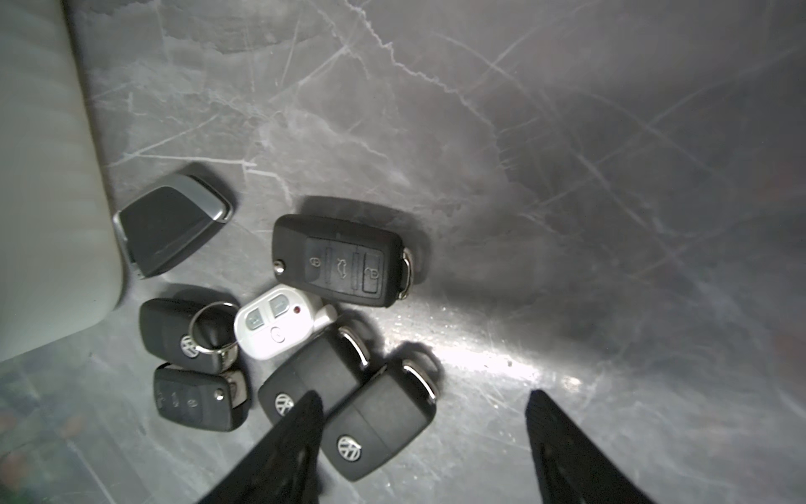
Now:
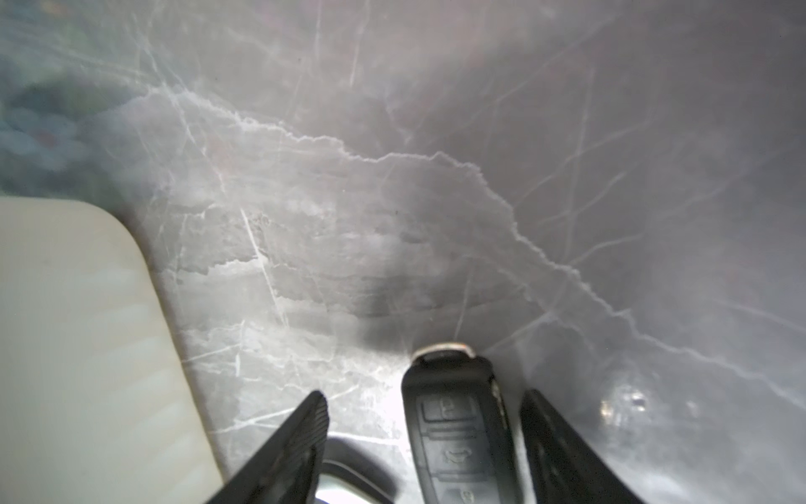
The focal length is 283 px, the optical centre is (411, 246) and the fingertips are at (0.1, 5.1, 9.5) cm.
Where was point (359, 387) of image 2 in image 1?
[219, 115]
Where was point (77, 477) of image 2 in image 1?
out of view
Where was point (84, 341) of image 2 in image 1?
out of view
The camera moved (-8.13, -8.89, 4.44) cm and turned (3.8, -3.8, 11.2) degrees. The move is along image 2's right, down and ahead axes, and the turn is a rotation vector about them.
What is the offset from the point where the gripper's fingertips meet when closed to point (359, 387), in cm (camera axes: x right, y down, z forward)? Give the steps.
Match in image 1: (219, 115)
Lens distortion: small, but non-square pixels can throw off triangulation
Depth ≈ 11.7 cm
Right of the camera ≈ -2.2 cm
Down from the camera ≈ 5.5 cm
Offset = (right, down, depth) - fingertips = (-2.2, 5.5, 11.7) - (0.1, 5.1, 9.5) = (-2.3, 0.4, 2.2) cm
Between the fingers? no
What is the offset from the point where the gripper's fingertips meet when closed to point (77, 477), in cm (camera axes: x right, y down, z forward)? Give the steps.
Match in image 1: out of view, so can't triangulate
Depth ≈ 9.7 cm
Right of the camera ≈ -11.4 cm
Down from the camera ≈ 7.4 cm
Offset = (right, down, depth) - fingertips = (-11.4, 7.4, 9.7) - (0.1, 5.1, 9.5) = (-11.5, 2.3, 0.2) cm
Between the fingers? no
